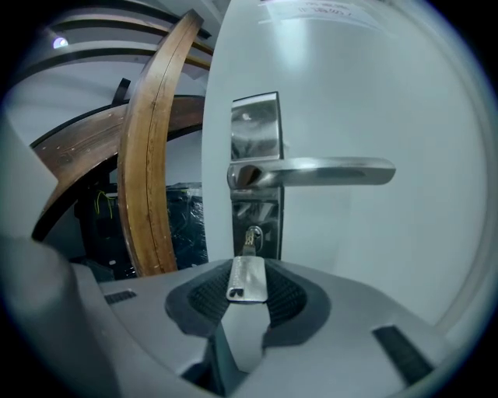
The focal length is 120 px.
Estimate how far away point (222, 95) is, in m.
0.152
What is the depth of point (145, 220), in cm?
31.3
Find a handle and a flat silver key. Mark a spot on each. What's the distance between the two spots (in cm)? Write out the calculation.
Handle: pixel (327, 172), depth: about 6.5 cm
Flat silver key: pixel (247, 277), depth: about 8.6 cm
Gap in the image plane: about 9.5 cm
Depth gap = 8.6 - 6.5 = 2.1 cm
Distance = sqrt(gap in the image plane^2 + depth gap^2) = sqrt(9.5^2 + 2.1^2) = 9.7 cm
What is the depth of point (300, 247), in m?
0.136
